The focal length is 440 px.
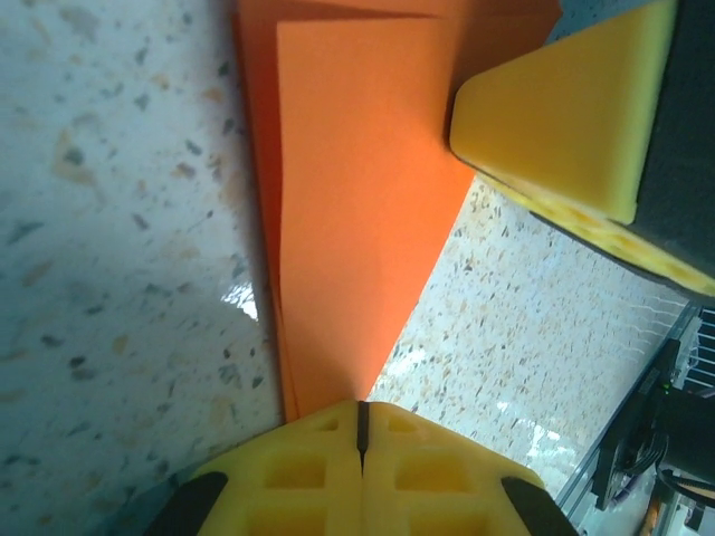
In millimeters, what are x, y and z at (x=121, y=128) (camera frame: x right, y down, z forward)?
(-28, -16, 51)

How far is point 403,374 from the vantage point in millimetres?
106

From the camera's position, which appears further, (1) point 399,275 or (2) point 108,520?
(1) point 399,275

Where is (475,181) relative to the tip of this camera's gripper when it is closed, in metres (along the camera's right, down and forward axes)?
(0.028, -0.056, 0.016)

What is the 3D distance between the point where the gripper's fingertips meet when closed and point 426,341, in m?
0.03

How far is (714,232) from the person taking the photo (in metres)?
0.07

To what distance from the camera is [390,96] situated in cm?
7.9

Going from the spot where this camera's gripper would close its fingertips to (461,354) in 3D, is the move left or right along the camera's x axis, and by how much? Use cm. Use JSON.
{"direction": "right", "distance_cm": 2.9}

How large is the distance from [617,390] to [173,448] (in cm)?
32.7

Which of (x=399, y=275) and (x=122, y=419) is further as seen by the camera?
(x=399, y=275)

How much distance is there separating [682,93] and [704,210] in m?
0.02

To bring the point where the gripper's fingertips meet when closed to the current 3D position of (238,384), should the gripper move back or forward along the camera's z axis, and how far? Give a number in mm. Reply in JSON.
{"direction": "back", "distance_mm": 21}

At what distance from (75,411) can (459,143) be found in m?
0.08

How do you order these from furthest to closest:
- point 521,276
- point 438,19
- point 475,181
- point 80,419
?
point 521,276 > point 475,181 > point 438,19 > point 80,419

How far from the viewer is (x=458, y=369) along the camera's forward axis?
0.413 feet

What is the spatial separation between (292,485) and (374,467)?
0.02m

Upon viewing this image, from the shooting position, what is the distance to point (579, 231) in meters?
0.10

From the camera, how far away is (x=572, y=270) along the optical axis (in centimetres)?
17.7

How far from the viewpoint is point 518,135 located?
0.08 meters

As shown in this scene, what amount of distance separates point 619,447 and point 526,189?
31.1cm

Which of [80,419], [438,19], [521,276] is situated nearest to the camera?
[80,419]

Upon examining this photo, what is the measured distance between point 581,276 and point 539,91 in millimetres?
130

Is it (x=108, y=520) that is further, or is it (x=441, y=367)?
(x=441, y=367)

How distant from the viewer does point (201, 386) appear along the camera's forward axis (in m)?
0.07

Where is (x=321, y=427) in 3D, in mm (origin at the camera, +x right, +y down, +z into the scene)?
(-7, 29, 79)

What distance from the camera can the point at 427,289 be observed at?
105 mm

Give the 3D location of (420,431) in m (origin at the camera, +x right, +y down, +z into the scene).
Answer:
(0.011, 0.029, 0.077)
